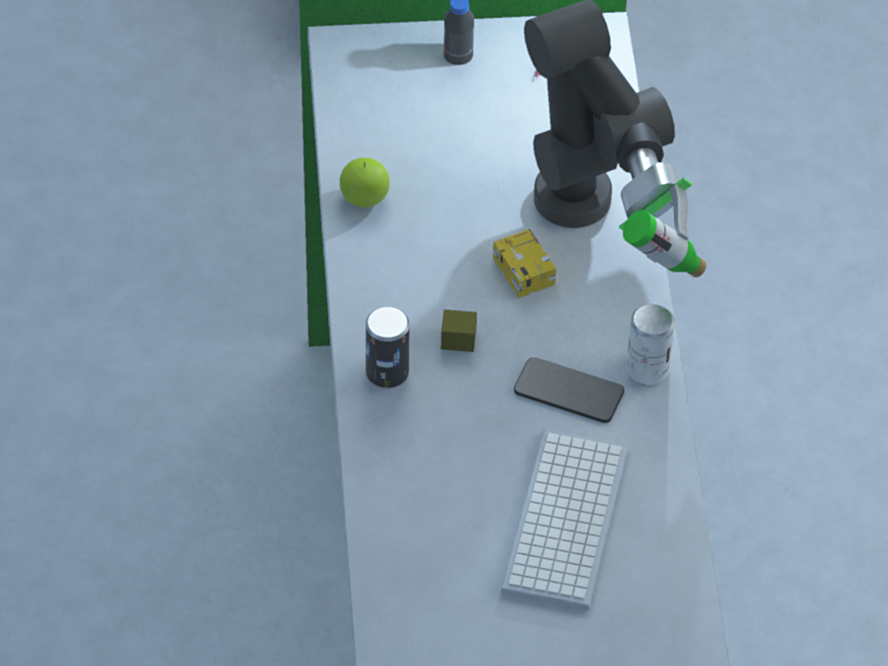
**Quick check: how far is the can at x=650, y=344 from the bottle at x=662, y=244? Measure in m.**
About 0.16 m.

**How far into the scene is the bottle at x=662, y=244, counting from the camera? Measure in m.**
It's roughly 5.02 m from the lens.

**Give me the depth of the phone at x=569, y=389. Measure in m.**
About 5.13 m.

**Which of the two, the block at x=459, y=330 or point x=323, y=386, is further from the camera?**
I'd go with point x=323, y=386.

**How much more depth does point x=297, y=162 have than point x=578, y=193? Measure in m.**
By about 1.35 m.

